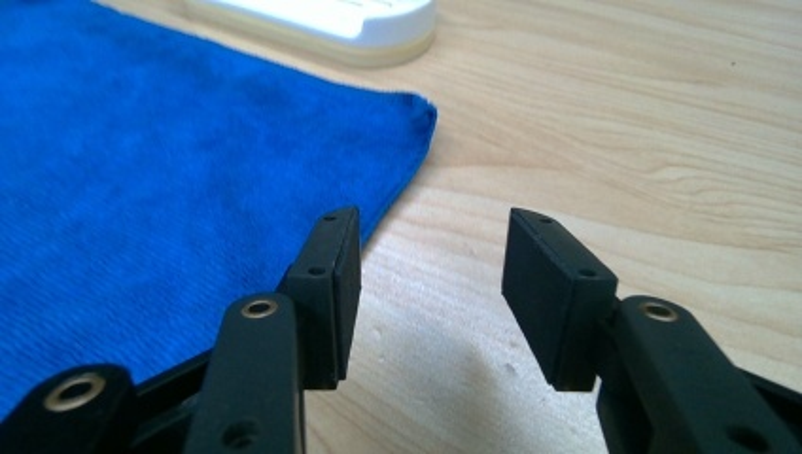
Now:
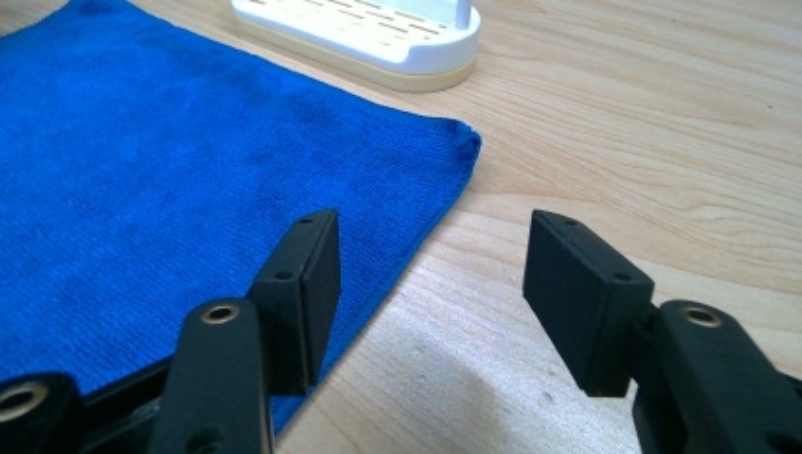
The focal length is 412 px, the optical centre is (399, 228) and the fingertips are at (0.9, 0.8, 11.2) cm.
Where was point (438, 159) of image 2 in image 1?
[395, 134]
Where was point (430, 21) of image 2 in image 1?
out of view
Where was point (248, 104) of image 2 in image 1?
[199, 90]
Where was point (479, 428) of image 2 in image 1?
[441, 404]
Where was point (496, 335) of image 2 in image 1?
[457, 310]
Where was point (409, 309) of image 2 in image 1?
[368, 289]
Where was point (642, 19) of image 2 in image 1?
out of view
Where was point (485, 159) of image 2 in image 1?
[445, 132]
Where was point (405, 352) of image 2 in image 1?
[363, 333]
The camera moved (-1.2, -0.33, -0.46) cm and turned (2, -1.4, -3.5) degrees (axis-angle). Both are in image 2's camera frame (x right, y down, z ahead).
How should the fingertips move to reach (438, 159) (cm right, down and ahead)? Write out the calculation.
Match in image 1: (395, 134)
Lens distortion: small
Without the rotation = (395, 134) rotated by (-2, 1.4, 3.5) degrees = (410, 149)
Shift in x = 410 - 438 = -28 px
Pixels from centre = 410 - 399 = 11 px
Depth = (focal length * move right - pixels from centre * move ahead) / shift = (412 * (-1.2) - 11 * (-0.46)) / (-28) = (-494.4 - (-5.06)) / (-28) = -489.34 / (-28) = 17.5 cm
Right of the camera = (x - centre x) * depth / focal length = (438 - 399) * 17.5 / 412 = 1.7 cm
Down from the camera = (y - centre y) * depth / focal length = (159 - 228) * 17.5 / 412 = -2.9 cm
Offset = (right, down, depth) - fingertips = (1.7, -2.9, 17.5) - (0.9, 0.8, 11.2) = (0.8, -3.7, 6.3) cm
Between the fingers? no
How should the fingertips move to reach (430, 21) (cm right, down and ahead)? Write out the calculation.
Match in image 1: out of view, so can't triangulate
Depth ~ 24.4 cm
Right of the camera = (x - centre x) * depth / focal length = (430 - 399) * 24.4 / 412 = 1.8 cm
Down from the camera = (y - centre y) * depth / focal length = (21 - 228) * 24.4 / 412 = -12.3 cm
Offset = (right, down, depth) - fingertips = (1.8, -12.3, 24.4) - (0.9, 0.8, 11.2) = (0.9, -13.1, 13.2) cm
Between the fingers? no
